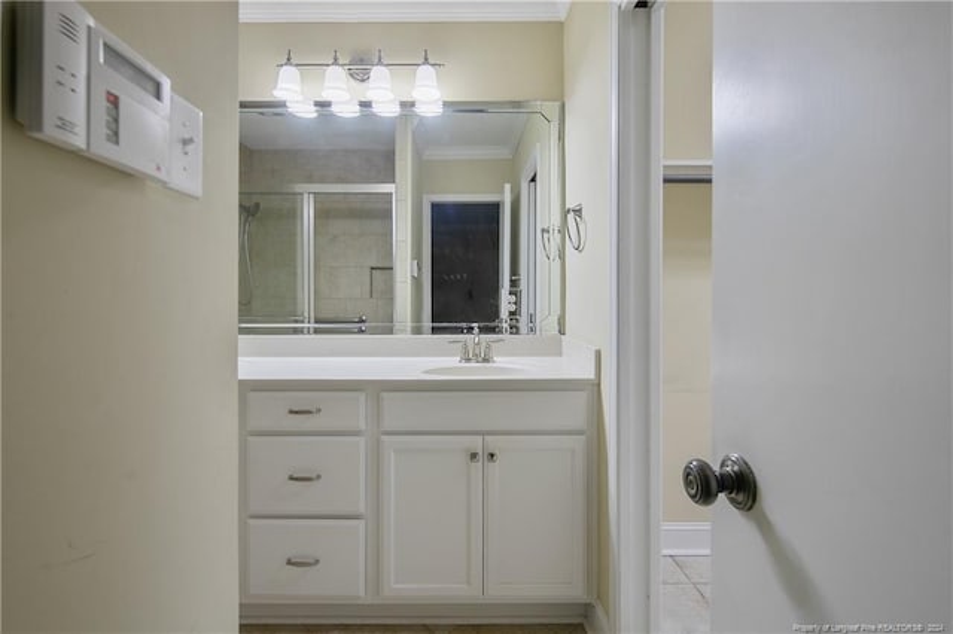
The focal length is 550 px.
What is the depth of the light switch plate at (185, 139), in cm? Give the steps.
Endpoints: (188, 101), (184, 193)
Physical size ≈ 11.6 cm
Apparent size = √((188 - 184)² + (193 - 101)²) = 92 px
Depth = focal length × physical size / apparent size = 550 × 11.6 / 92 = 69.3 cm
